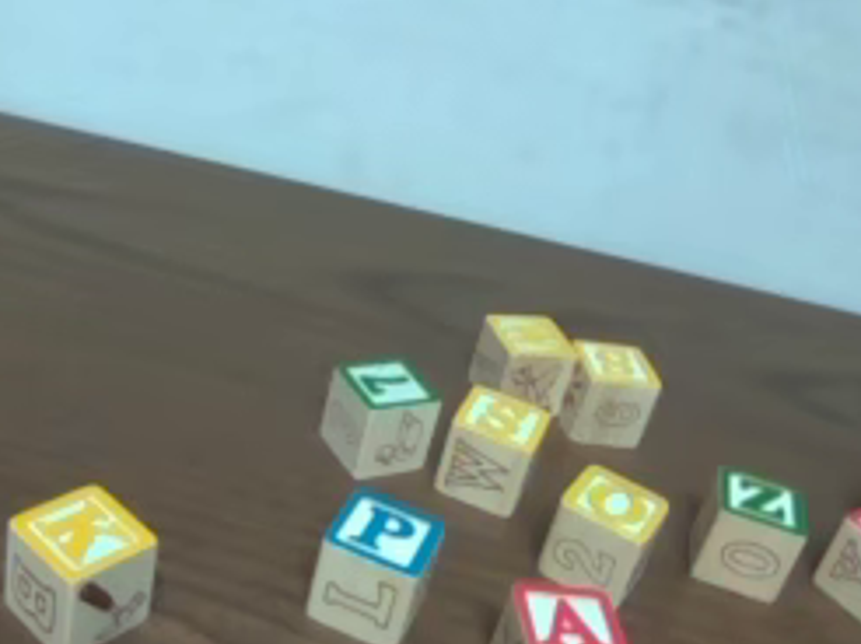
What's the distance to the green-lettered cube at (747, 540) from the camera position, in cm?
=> 37.8 centimeters
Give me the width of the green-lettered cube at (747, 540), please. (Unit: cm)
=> 3.4 centimeters
